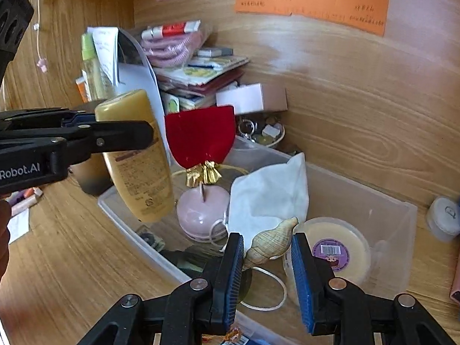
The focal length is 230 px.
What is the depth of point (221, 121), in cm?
24.0
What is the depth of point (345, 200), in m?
0.221
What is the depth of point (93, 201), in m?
0.259
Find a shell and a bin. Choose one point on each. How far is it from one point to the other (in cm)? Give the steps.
Shell: at (270, 242), depth ≈ 11.8 cm
Bin: at (399, 231), depth ≈ 19.8 cm
Difference in the image plane ≈ 13.2 cm
Depth difference = 19.8 - 11.8 = 8.0 cm
Total distance = √(difference in the image plane² + depth difference²) = √(13.2² + 8.0²) = 15.4 cm
